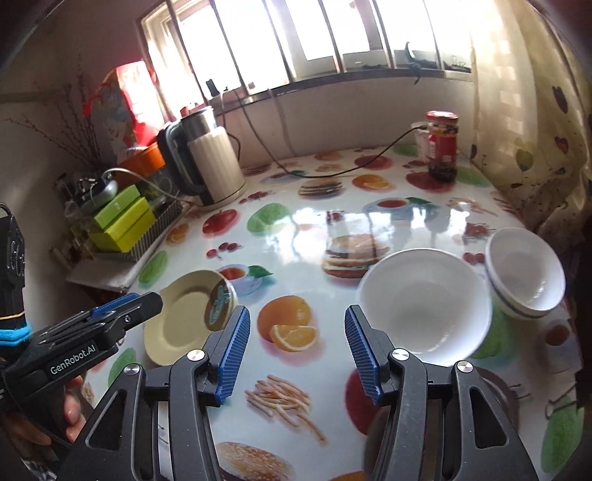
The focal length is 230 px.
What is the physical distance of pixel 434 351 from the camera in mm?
151

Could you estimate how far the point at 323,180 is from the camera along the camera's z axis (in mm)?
482

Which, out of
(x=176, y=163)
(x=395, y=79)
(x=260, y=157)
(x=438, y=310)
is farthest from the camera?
(x=260, y=157)

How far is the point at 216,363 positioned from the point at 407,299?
168 mm

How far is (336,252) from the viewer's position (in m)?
0.312

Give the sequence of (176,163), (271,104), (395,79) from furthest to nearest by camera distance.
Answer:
(271,104), (395,79), (176,163)

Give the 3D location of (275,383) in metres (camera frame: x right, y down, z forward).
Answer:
(-0.020, 0.133, 0.202)

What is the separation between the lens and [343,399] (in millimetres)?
173

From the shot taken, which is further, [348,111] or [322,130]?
[322,130]

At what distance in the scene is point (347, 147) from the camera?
597mm

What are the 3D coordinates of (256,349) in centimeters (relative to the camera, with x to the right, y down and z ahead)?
(-4.4, 10.9, 23.5)

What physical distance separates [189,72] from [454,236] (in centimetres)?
82.2

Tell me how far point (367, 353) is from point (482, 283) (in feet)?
0.448

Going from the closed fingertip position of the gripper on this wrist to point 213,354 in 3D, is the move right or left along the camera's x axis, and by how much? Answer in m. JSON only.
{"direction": "left", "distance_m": 0.032}

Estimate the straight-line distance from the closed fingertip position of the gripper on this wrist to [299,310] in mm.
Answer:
134

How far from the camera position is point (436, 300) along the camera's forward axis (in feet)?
0.556

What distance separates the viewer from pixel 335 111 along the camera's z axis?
531 millimetres

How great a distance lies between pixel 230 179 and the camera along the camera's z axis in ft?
1.661

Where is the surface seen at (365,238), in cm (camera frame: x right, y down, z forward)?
(10.0, -1.8, 31.6)

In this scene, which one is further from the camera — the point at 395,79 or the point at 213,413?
the point at 395,79

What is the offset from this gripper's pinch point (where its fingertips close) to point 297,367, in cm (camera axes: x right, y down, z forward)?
(0.1, 8.1, 8.0)

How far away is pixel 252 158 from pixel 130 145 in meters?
0.408

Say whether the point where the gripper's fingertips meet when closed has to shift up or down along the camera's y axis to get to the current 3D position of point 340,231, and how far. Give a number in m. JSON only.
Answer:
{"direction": "up", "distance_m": 0.066}

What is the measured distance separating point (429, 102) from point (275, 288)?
0.606 m

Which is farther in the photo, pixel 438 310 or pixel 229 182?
pixel 229 182

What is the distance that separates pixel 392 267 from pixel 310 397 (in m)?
0.143

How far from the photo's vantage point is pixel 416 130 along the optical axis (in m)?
0.400
